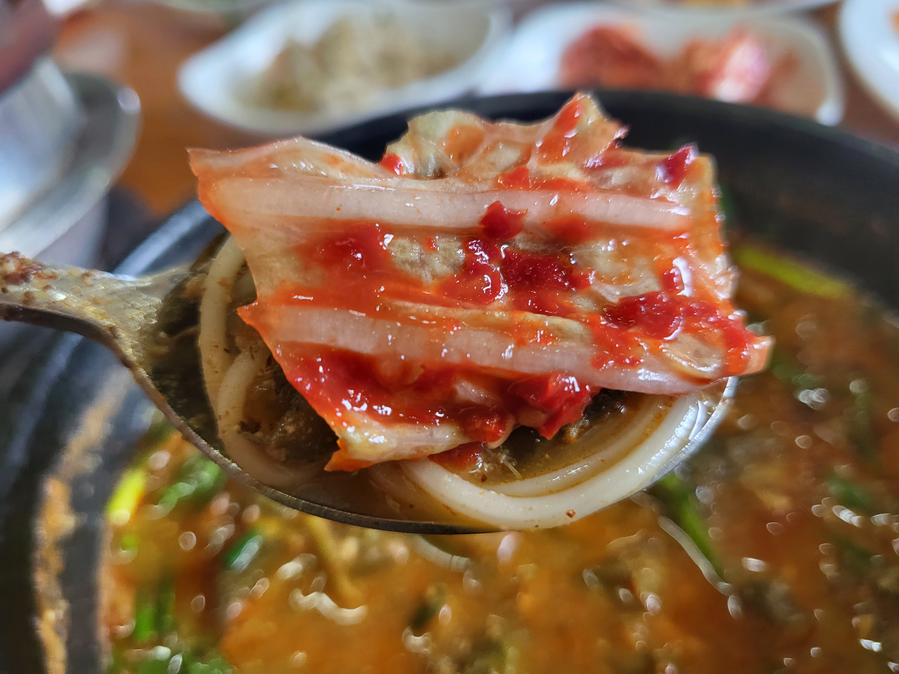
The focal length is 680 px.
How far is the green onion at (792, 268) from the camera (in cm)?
17.9
